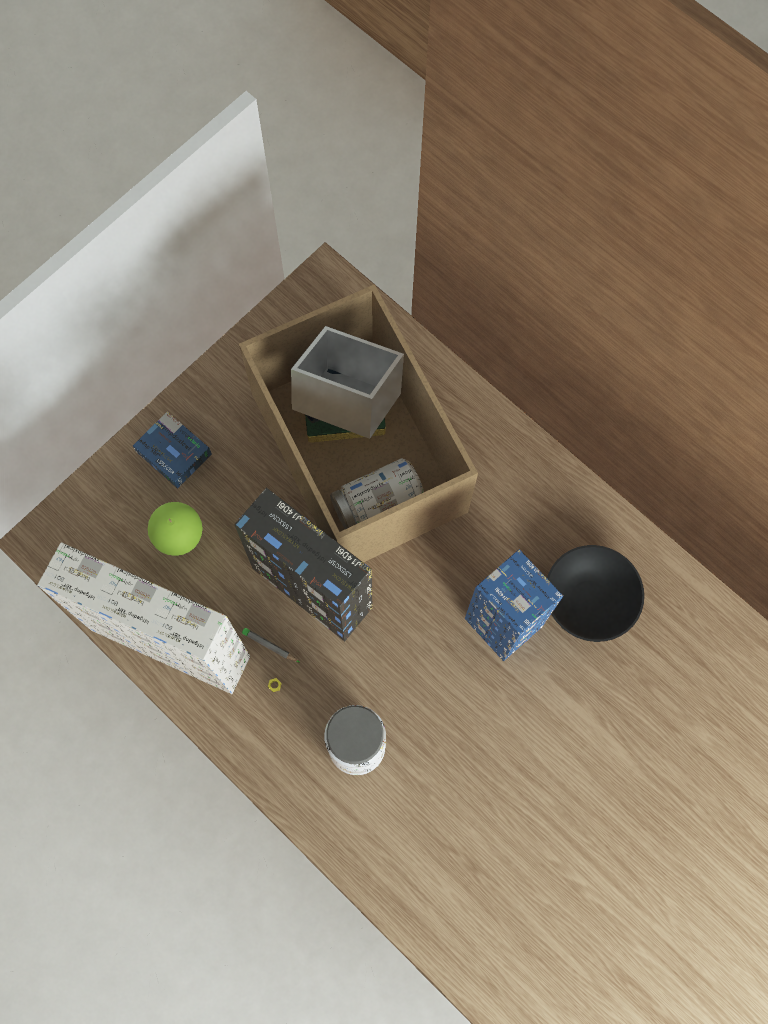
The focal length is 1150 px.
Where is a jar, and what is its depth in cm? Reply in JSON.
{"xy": [376, 492], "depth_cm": 156.3}
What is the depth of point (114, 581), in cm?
132.3
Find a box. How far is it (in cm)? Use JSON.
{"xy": [306, 564], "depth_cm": 138.0}
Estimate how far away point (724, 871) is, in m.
1.485
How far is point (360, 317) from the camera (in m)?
1.599
